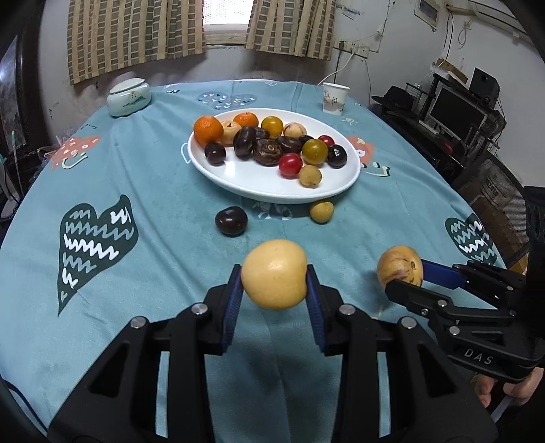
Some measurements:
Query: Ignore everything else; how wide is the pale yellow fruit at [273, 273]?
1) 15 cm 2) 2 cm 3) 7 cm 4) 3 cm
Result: 4
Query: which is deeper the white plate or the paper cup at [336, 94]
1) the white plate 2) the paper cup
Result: 2
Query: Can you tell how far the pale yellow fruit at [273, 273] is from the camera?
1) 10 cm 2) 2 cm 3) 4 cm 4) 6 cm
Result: 1
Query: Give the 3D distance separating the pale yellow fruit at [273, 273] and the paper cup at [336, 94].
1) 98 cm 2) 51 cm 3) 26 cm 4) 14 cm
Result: 2
